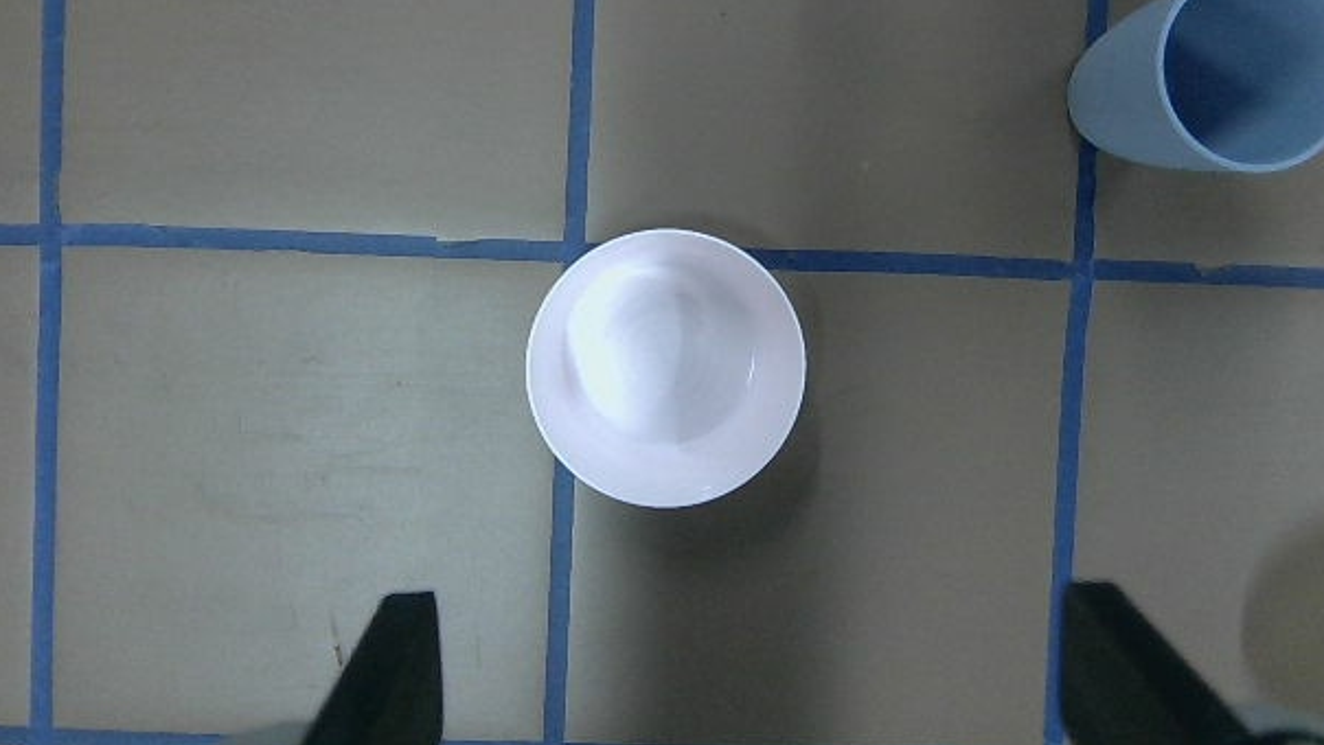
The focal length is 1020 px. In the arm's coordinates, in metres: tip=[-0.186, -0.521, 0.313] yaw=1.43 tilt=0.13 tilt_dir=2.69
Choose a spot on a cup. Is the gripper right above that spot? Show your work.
Cup: at (1230, 75)
Spot straight below the gripper: (669, 376)
Error right in the image ≈ 0.245 m
Error up in the image ≈ 0.129 m
Image right, in the arm's axes = (cos(yaw), sin(yaw)) = (cos(1.43), sin(1.43)) = (0.140, 0.990)
Image up, in the arm's axes = (-sin(yaw), cos(yaw)) = (-0.990, 0.140)
Move = error right × image right + error up × image up = 0.245 × (0.140, 0.990) + 0.129 × (-0.990, 0.140) = (-0.093, 0.261) m
New position = tip + move = (-0.186, -0.521) + (-0.093, 0.261) = (-0.279, -0.260) m
Length of the move = √((-0.093)² + 0.261²) = 0.277 m
Lined up (within 0.02 m)? 0.277 ≥ 0.02, so no
